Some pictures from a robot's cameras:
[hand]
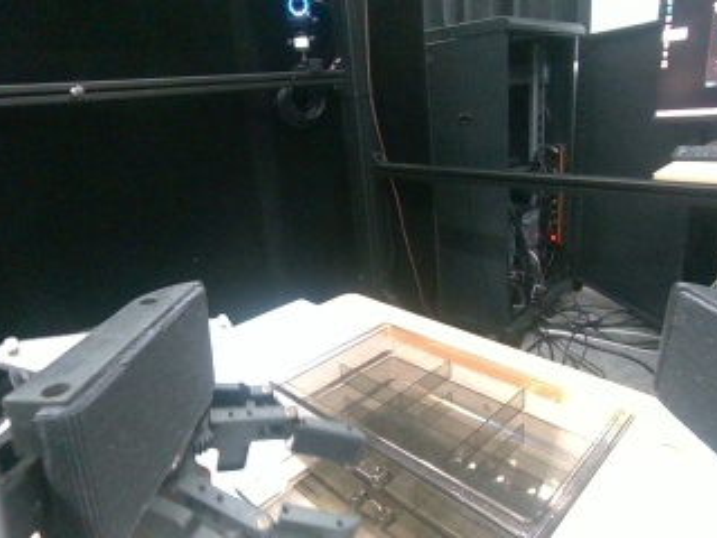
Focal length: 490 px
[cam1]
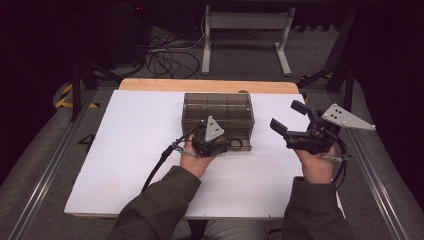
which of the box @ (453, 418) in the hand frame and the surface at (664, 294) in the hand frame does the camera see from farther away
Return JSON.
{"estimate": "surface at (664, 294) in the hand frame"}
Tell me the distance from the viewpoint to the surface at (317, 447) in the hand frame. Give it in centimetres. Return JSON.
{"estimate_cm": 28.5}
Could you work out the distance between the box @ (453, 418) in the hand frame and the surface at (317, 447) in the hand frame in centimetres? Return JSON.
{"estimate_cm": 11.4}
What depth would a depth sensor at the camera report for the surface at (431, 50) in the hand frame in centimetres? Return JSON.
{"estimate_cm": 154.9}
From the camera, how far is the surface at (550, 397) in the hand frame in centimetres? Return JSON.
{"estimate_cm": 34.4}
